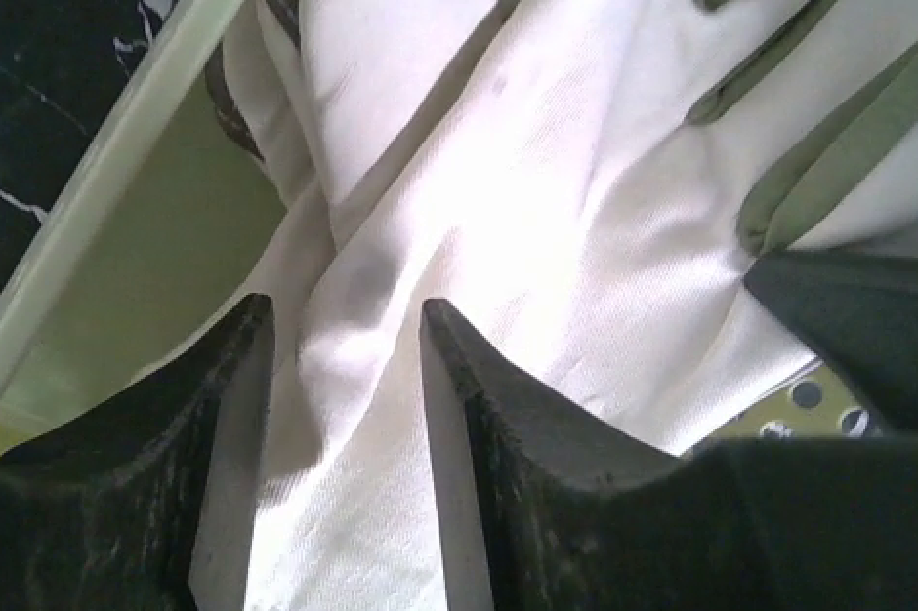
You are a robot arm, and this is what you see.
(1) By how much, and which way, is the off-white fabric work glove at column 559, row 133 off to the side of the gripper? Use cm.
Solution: 4.5 cm to the right.
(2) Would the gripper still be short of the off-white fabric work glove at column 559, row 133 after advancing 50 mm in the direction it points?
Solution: No.
